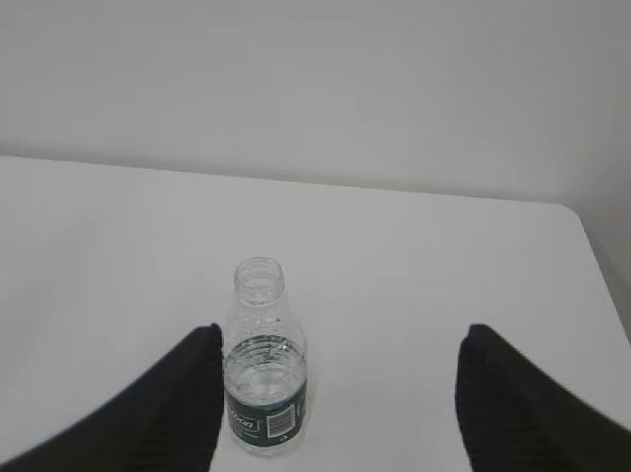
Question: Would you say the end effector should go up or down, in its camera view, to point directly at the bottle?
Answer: Down.

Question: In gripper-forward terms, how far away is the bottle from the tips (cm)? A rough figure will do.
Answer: About 17 centimeters.

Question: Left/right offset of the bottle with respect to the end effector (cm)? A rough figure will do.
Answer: Left 4 centimeters.

